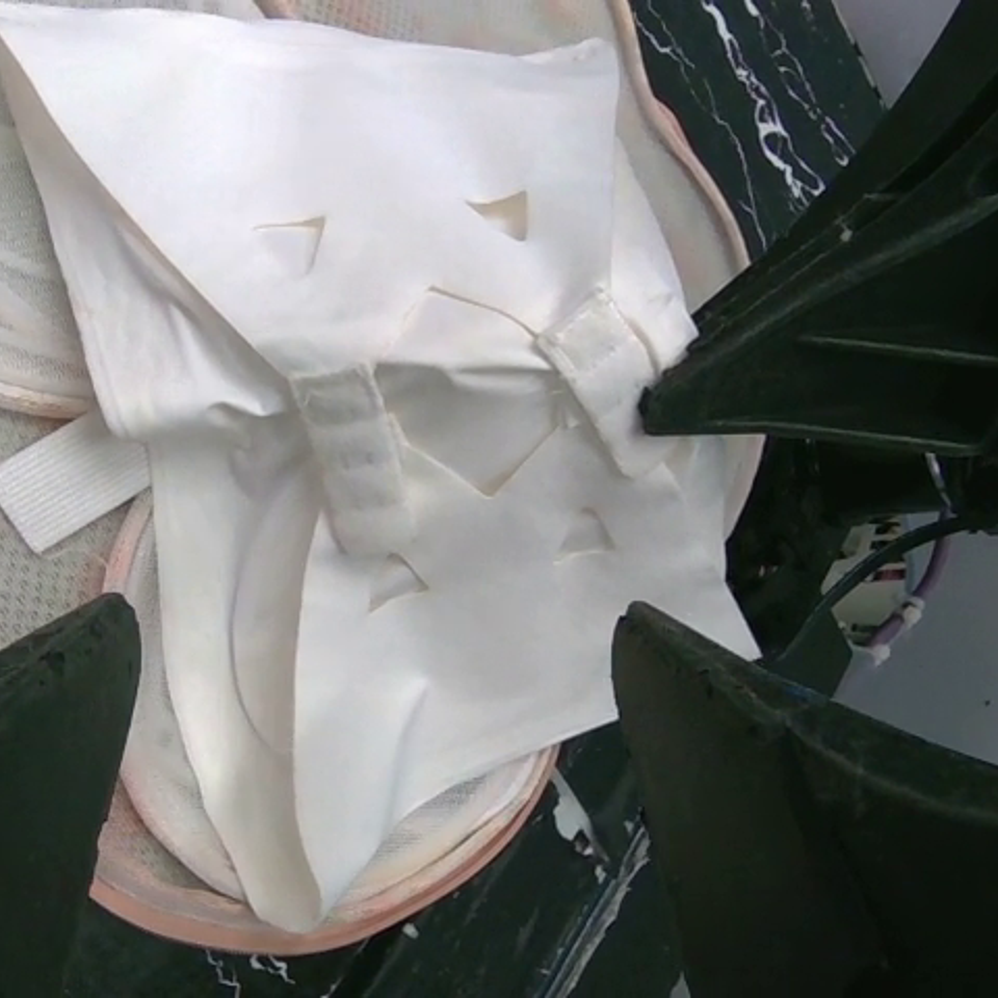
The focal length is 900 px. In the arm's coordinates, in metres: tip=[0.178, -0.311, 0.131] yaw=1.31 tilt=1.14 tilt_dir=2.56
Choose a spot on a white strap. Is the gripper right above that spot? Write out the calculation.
White strap: at (69, 479)
Going straight down, the gripper lands at: (179, 626)
Offset right in the picture ≈ -0.026 m
Offset up in the picture ≈ 0.035 m
Picture right, in the arm's axes = (cos(yaw), sin(yaw)) = (cos(1.31), sin(1.31)) = (0.258, 0.966)
Picture up, in the arm's axes = (-sin(yaw), cos(yaw)) = (-0.966, 0.258)
Move = offset right · picture right + offset up · picture up = -0.026 · (0.258, 0.966) + 0.035 · (-0.966, 0.258) = (-0.041, -0.016) m
Goal = tip + move = (0.178, -0.311) + (-0.041, -0.016) = (0.137, -0.327) m
Length of the move = √((-0.041)² + (-0.016)²) = 0.044 m
Lined up (within 0.02 m)? 0.044 ≥ 0.02, so no
